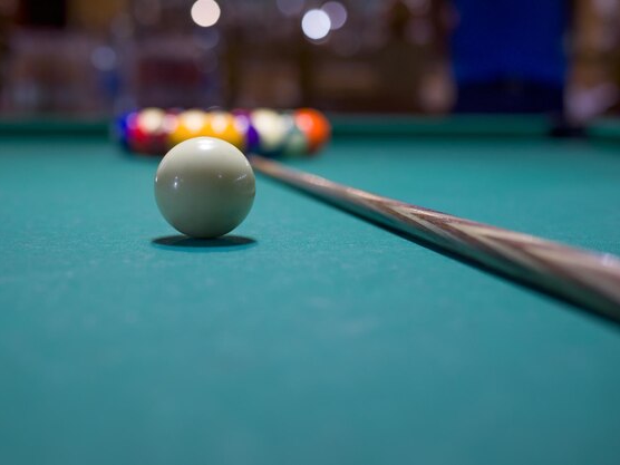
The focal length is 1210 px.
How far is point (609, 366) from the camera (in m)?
0.658
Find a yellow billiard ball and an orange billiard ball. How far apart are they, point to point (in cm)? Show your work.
Yellow billiard ball: at (225, 128), depth ~ 128.3 cm
Orange billiard ball: at (312, 127), depth ~ 142.5 cm
Difference across the image ~ 9.8 cm
Depth difference = 142.5 - 128.3 = 14.2 cm
Distance = sqrt(difference across the image**2 + depth difference**2) = sqrt(9.8**2 + 14.2**2) = 17.3 cm
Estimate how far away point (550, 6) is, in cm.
184.5
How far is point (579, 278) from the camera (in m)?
0.704
